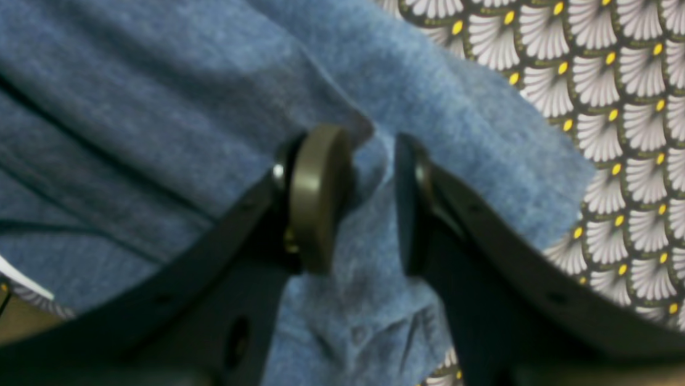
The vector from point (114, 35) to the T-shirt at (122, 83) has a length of 0.6 inches.
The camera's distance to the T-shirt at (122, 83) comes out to 4.8 inches.
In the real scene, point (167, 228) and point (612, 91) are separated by 8.6 inches, point to point.
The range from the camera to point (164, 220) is 5.3 inches.
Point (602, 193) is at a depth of 6.8 inches.
